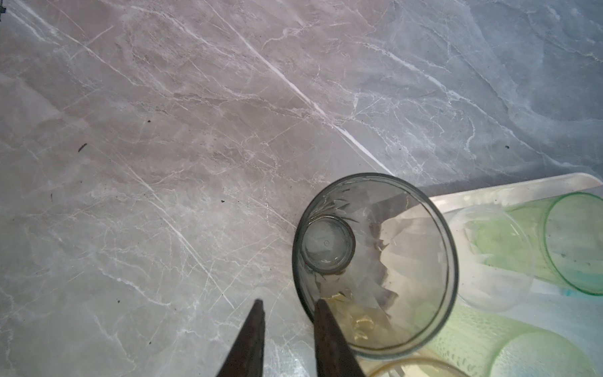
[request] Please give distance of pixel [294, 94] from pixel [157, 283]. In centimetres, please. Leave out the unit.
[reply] 25
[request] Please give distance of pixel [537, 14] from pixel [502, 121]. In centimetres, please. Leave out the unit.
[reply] 16
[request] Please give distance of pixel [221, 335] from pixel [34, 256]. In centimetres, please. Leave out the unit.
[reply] 21
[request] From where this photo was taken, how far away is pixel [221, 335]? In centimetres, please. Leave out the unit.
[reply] 23
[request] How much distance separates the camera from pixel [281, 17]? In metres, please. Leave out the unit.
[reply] 0.29
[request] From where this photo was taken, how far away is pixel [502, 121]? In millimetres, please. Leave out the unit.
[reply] 290
